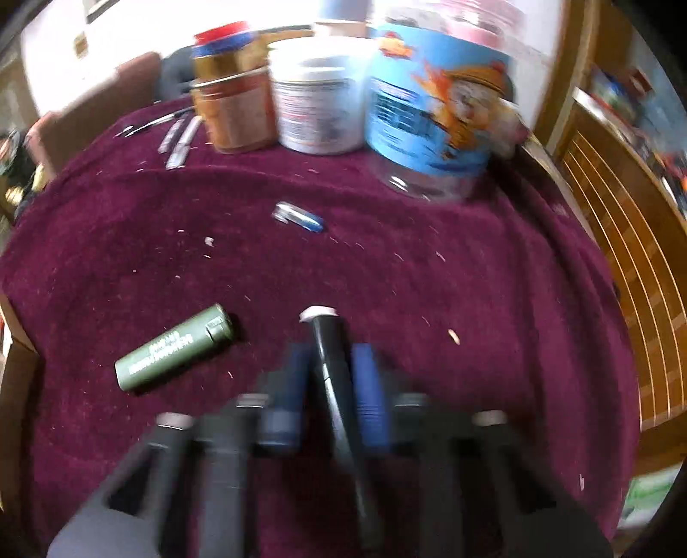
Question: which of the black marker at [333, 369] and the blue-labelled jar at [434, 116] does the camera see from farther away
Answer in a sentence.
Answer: For the black marker at [333, 369] versus the blue-labelled jar at [434, 116], the deeper object is the blue-labelled jar.

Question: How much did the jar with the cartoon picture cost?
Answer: The photo doesn't show what the jar cost, so I can't tell.

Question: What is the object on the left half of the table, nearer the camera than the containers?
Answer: It is a small green cylinder with pale lettering on its side.

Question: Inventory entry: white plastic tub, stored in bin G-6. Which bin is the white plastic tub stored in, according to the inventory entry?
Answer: The entry says the white plastic tub is stored in bin G-6.

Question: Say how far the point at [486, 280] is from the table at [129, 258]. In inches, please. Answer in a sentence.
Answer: The 3D distance between the point at [486, 280] and the table at [129, 258] comes to 10.2 in.

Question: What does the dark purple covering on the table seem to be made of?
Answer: Soft, velvety fabric

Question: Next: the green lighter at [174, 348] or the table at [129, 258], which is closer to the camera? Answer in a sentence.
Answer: The green lighter at [174, 348] and the table at [129, 258] differ in depth, and the closer of them is the green lighter.

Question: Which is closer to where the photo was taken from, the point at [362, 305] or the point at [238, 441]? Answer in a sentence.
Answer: Checking the point at [362, 305] against the point at [238, 441], the one with less depth is the point at [238, 441].

